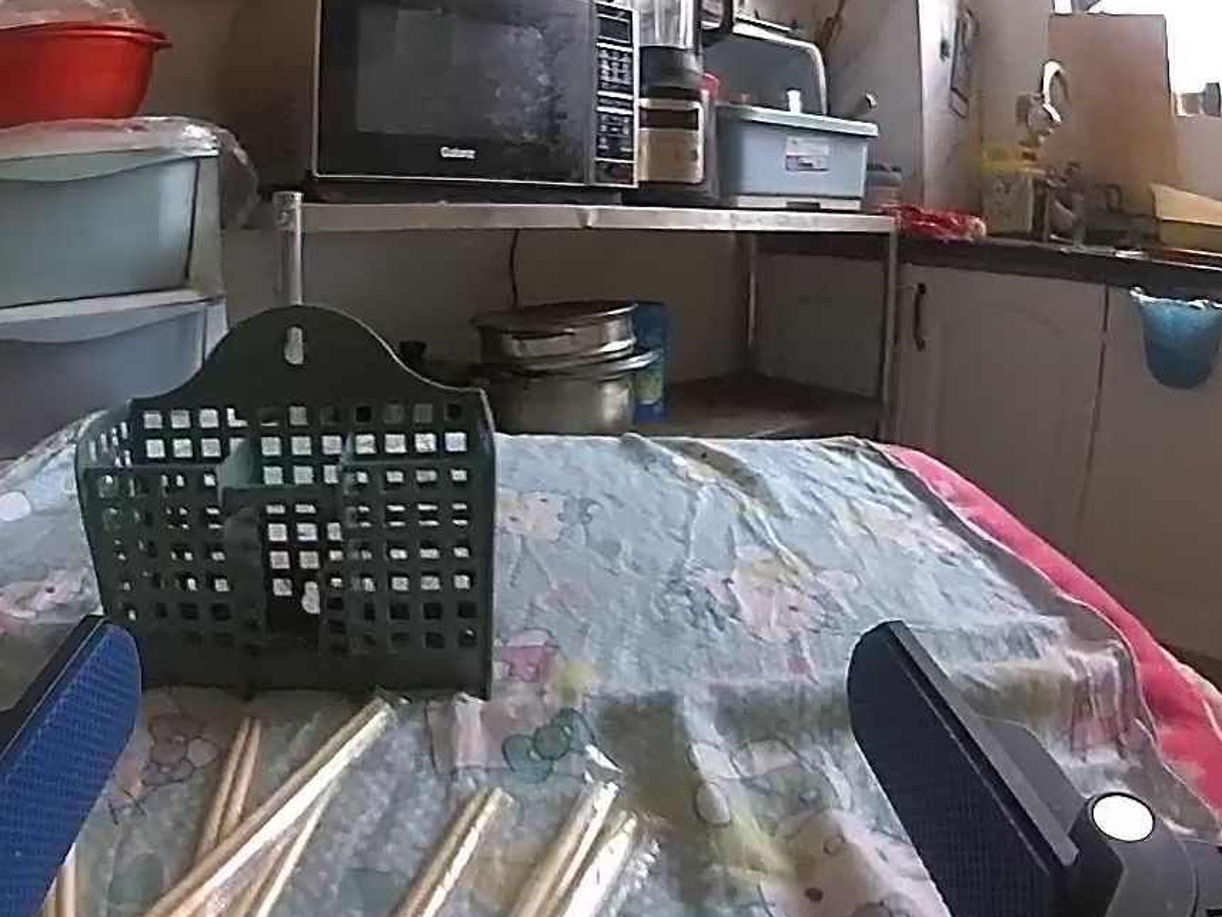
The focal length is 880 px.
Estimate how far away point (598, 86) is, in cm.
112.4
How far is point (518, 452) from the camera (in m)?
0.745
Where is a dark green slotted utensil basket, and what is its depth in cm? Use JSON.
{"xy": [290, 522], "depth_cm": 35.0}
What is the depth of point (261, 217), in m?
0.932
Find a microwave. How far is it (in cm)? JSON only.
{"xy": [370, 77], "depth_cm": 94.1}
